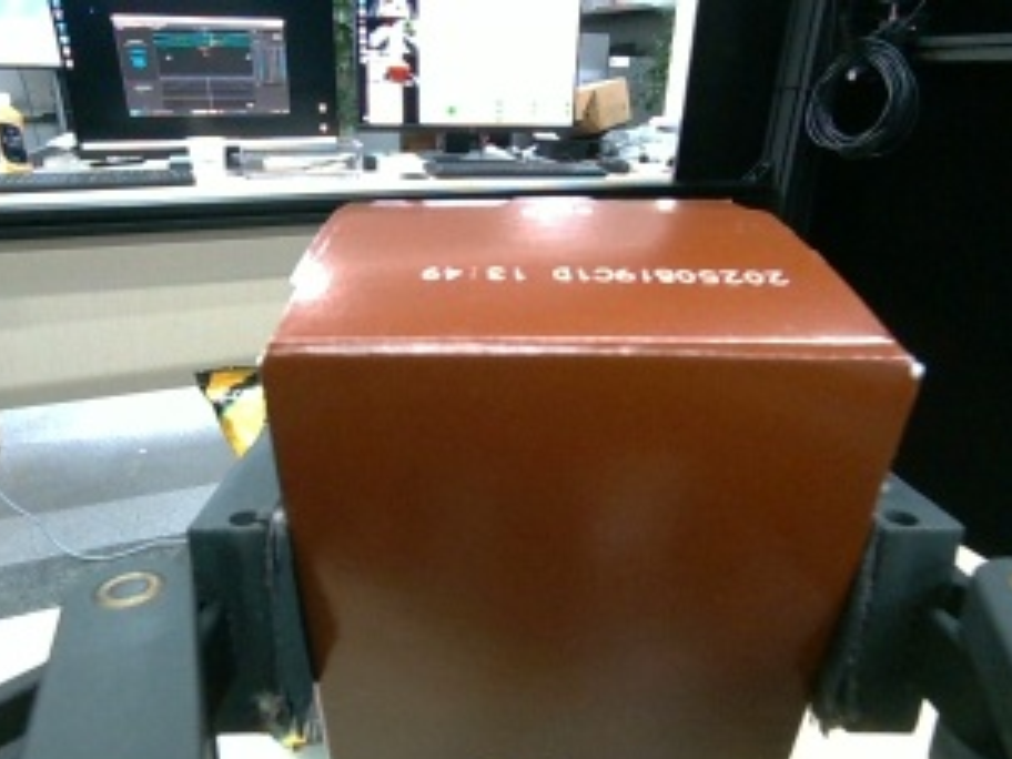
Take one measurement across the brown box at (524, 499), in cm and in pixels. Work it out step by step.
Real span ~ 4.9 cm
Edge pixels: (287, 499), (873, 499)
Span in the image = 873 - 287 = 586 px
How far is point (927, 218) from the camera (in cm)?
116.8
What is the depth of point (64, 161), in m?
1.627
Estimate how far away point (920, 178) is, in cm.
116.4
